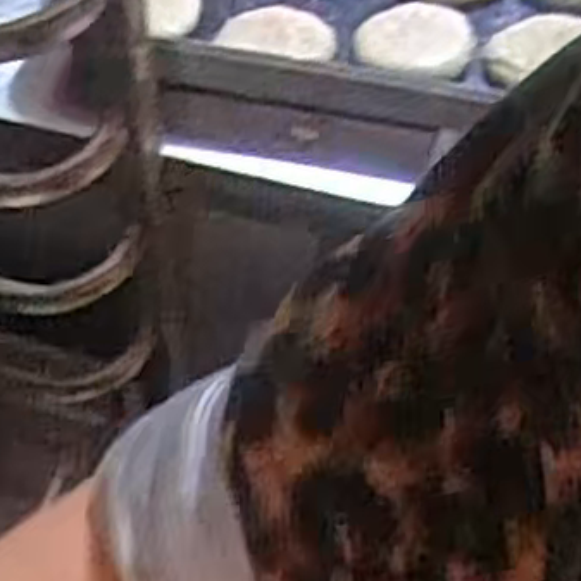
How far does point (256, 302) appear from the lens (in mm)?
909

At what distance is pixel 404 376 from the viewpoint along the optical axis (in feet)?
0.935

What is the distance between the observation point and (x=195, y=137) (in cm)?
78.2

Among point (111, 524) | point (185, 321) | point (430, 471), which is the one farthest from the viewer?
point (185, 321)

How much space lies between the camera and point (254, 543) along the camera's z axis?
30.1 cm

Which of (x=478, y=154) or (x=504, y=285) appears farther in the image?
(x=478, y=154)

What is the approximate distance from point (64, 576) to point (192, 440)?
54 millimetres

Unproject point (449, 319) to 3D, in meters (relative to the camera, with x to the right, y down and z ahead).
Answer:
(0.035, 0.006, 0.276)

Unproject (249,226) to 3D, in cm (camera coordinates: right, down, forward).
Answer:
(-2.9, -4.4, 84.2)

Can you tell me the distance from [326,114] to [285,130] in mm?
28

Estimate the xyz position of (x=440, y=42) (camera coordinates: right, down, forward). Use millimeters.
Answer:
(103, -171, 841)

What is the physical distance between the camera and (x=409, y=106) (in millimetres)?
785

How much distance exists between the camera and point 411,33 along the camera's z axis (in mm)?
830

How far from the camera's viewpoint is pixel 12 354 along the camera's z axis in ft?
2.981

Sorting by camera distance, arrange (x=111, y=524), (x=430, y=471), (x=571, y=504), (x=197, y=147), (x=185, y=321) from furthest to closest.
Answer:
(x=185, y=321), (x=197, y=147), (x=111, y=524), (x=430, y=471), (x=571, y=504)

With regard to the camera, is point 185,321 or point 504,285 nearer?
point 504,285

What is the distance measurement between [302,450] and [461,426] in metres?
0.042

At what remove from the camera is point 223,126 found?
2.591 feet

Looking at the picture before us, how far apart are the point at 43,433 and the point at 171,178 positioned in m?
0.273

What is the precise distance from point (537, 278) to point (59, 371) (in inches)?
27.74

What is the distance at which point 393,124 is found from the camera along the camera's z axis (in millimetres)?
789

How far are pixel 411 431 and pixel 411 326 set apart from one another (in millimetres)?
24

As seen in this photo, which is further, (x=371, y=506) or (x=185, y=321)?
(x=185, y=321)
